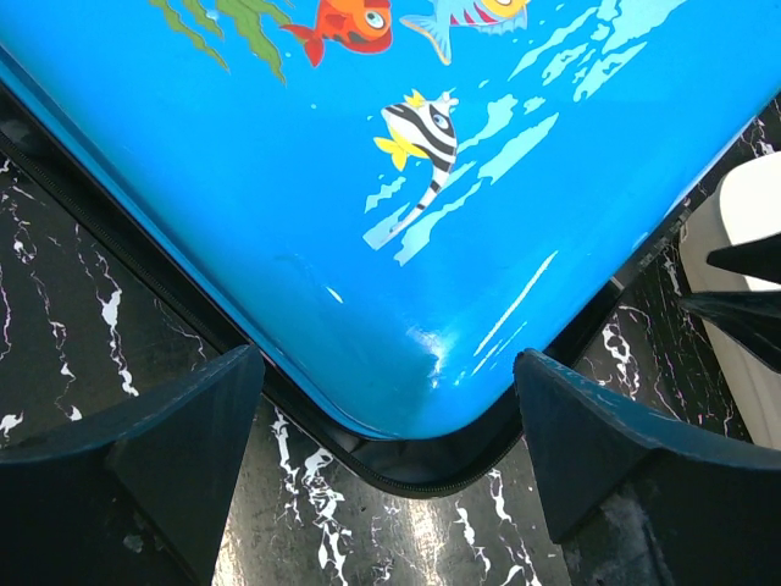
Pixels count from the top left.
Q1. How far would my fingertips travel in a straight line to get to the luggage at <375, 189>? Use inches.
A1. 3.2 inches

